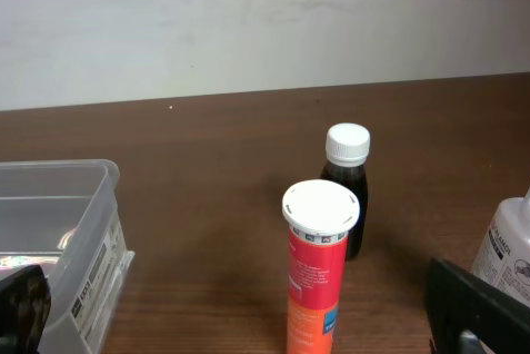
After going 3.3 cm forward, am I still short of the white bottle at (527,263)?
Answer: Yes
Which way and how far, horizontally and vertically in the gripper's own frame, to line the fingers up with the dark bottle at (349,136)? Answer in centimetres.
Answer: In the gripper frame, pointing the fingers straight at the dark bottle at (349,136) calls for a shift of 9.0 cm right and 2.5 cm down.
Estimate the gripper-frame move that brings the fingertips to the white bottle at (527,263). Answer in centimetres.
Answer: Move 16.1 cm right, 6.0 cm down and 7.6 cm forward.
